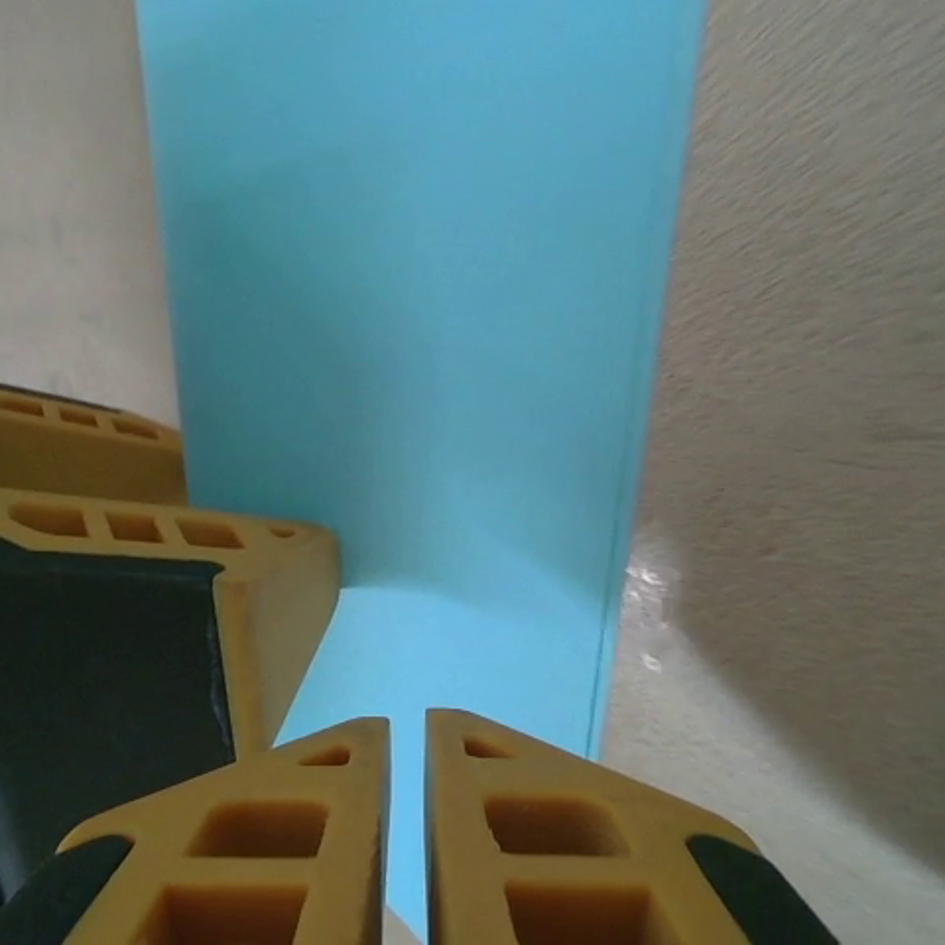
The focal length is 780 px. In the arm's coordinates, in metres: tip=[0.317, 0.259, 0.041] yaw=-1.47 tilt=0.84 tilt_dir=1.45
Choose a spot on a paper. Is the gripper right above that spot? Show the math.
Paper: at (410, 296)
Going straight down, the gripper lands at: (566, 657)
Offset right in the picture ≈ -0.030 m
Offset up in the picture ≈ 0.050 m
Picture right, in the arm's axes = (cos(yaw), sin(yaw)) = (cos(-1.47), sin(-1.47)) = (0.101, -0.995)
Picture up, in the arm's axes = (-sin(yaw), cos(yaw)) = (0.995, 0.101)
Move = offset right × picture right + offset up × picture up = -0.030 × (0.101, -0.995) + 0.050 × (0.995, 0.101) = (0.047, 0.035) m
Target = tip + move = (0.317, 0.259) + (0.047, 0.035) = (0.364, 0.294) m
Length of the move = √(0.047² + 0.035²) = 0.059 m
Lined up (within 0.02 m)? 0.059 ≥ 0.02, so no
